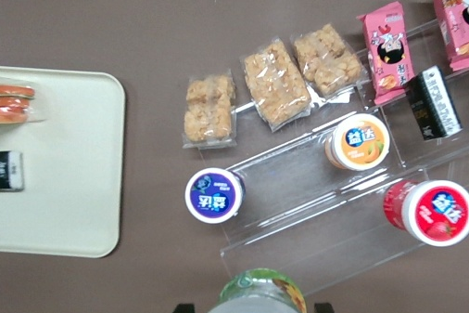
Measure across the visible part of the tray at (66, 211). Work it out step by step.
Actual size ≈ 26.9 cm
Edges: (44, 254), (52, 70)
Apparent size = √((52 - 44)² + (254 - 70)²) = 184 px
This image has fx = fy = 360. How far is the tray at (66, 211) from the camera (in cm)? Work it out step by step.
Depth = focal length · actual size / apparent size = 360 · 26.9 / 184 = 52.6 cm
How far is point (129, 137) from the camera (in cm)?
52.0
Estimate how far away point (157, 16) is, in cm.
51.3
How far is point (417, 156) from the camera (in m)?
0.516
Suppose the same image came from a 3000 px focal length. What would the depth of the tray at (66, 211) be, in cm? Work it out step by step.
Depth = focal length · actual size / apparent size = 3000 · 26.9 / 184 = 438.6 cm
